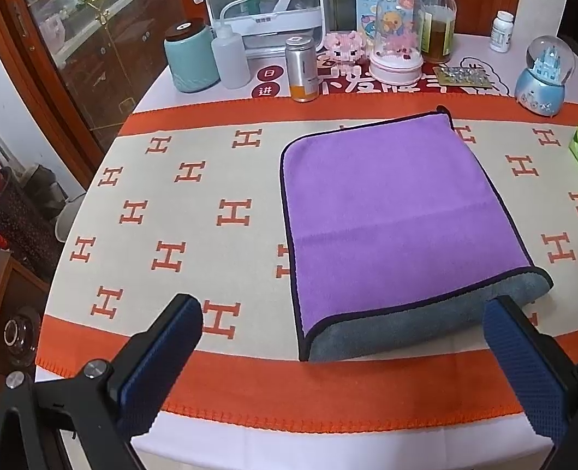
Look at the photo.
Question: At which pixel can you see the table, and how far away, in cm? If something is missing from the image, reply "N/A".
Answer: [341, 456], 28 cm

Question: Of point [331, 453] and the towel at [395, 215], which is a longer way from the camera? If something is missing from the image, reply "N/A".
Answer: the towel at [395, 215]

Question: From the camera's point of view, is point [270, 418] more than 50 cm away? Reply YES or NO.
Answer: NO

Question: What is the depth value of point [242, 46], in cm? Round it.
Answer: 57 cm

